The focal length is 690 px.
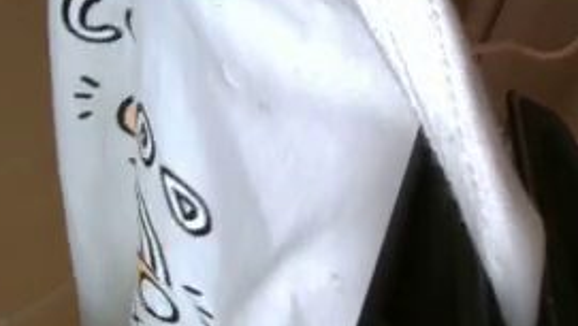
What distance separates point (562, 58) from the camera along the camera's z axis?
884mm

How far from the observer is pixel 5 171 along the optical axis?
4.587ft

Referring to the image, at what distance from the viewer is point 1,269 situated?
1.305 m

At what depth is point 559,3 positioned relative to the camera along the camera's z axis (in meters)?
0.828

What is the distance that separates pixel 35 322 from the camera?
126.2 cm

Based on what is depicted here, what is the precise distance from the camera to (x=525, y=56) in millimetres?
941

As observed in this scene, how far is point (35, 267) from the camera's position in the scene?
4.298 feet
